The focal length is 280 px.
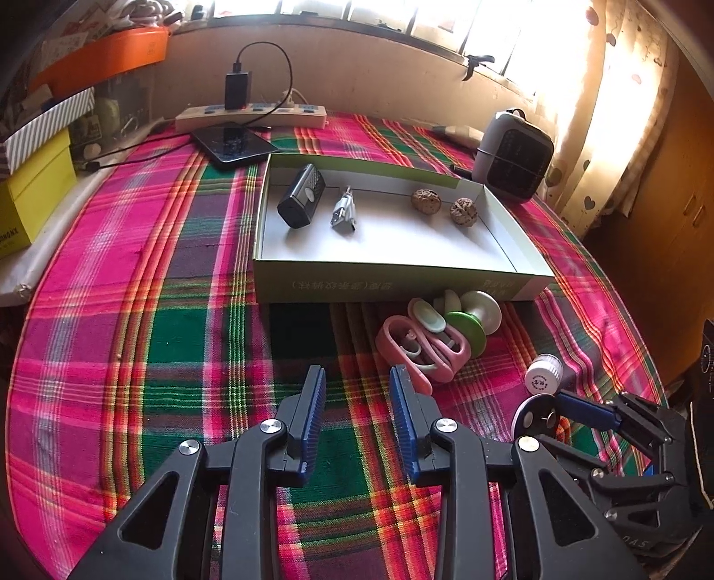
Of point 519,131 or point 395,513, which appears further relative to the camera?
point 519,131

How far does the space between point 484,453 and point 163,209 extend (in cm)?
28.2

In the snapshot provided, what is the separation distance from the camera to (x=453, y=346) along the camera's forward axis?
0.155 meters

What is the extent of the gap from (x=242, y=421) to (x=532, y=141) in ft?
1.476

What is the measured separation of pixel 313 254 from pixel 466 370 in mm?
132

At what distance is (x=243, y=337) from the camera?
14.5cm

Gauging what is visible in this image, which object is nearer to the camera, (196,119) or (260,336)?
(260,336)

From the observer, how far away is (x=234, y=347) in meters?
0.141

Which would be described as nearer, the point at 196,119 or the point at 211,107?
the point at 196,119

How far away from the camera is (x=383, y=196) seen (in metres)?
0.265

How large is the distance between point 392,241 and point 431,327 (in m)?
0.098

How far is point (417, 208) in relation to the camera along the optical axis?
0.843ft

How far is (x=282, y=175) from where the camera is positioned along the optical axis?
0.764ft

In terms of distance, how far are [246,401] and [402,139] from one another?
0.482m

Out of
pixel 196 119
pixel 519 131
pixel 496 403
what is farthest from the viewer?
pixel 196 119

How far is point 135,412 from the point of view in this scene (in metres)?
0.102

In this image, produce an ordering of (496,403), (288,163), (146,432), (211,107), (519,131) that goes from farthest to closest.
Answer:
(211,107) → (519,131) → (288,163) → (496,403) → (146,432)

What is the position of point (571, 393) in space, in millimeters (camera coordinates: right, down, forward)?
(145, 61, 136)

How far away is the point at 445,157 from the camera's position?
16.80 inches

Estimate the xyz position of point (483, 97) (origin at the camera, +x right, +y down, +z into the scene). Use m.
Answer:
(0.320, -0.520, 0.496)

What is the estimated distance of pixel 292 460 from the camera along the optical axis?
68 millimetres

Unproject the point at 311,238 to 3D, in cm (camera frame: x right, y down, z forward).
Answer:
(-3.5, -4.9, 20.3)

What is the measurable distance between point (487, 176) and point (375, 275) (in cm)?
30.2
